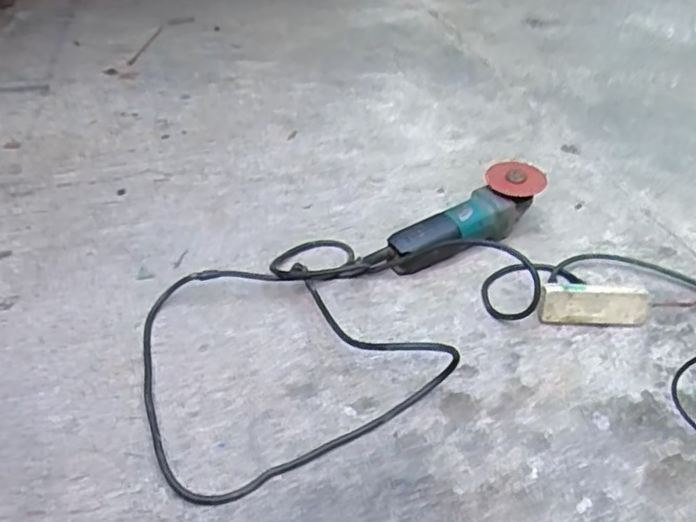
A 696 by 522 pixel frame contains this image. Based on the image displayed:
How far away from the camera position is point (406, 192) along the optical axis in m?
1.10

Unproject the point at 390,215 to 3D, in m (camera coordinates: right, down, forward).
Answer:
(0.070, -0.076, 1.034)

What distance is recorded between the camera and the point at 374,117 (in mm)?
1329

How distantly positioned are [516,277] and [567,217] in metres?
0.21

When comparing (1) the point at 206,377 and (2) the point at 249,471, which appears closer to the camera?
(2) the point at 249,471

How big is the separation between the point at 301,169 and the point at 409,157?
0.723ft

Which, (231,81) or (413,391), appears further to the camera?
(231,81)

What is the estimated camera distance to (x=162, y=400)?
0.72 m

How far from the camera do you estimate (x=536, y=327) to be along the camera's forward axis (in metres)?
0.84

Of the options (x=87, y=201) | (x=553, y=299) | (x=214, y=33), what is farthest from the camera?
(x=214, y=33)

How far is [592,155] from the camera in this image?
125.7cm

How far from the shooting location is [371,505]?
62.1cm

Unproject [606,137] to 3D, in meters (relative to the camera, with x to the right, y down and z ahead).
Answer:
(0.541, -0.258, 1.312)

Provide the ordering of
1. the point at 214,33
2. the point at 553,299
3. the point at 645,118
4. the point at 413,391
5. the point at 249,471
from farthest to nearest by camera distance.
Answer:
the point at 214,33, the point at 645,118, the point at 553,299, the point at 413,391, the point at 249,471

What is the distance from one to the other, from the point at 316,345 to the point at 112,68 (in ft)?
3.09

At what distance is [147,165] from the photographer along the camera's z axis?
1106 mm

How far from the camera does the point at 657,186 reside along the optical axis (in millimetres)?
1158

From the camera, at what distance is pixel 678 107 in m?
1.46

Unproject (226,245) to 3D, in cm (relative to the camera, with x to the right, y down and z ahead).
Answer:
(-18.1, -2.3, 93.4)

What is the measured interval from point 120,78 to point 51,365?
0.83m

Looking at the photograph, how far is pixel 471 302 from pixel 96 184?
2.139ft

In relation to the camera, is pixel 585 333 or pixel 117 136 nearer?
pixel 585 333

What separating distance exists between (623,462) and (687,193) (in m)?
0.66
